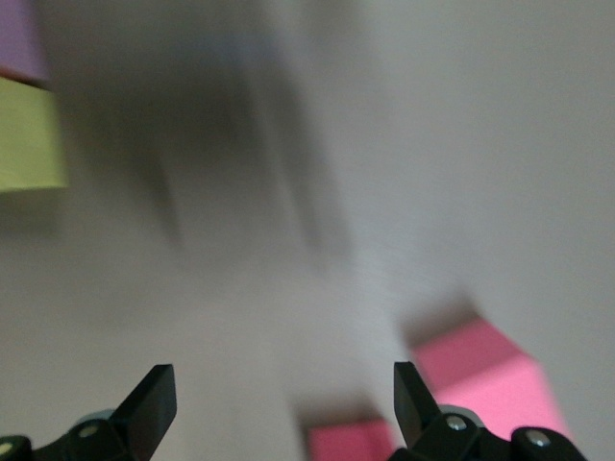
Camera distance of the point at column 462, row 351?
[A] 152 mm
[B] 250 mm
B
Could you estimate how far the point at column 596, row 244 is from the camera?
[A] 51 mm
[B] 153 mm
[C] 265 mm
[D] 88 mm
C
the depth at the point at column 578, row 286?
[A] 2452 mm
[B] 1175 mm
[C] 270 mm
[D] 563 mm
C
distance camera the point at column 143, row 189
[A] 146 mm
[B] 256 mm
B
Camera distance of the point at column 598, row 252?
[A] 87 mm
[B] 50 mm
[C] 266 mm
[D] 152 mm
C
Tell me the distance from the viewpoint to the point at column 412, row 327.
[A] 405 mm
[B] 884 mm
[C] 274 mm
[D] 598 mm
C
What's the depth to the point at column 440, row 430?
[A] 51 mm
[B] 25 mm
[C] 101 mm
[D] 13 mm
C
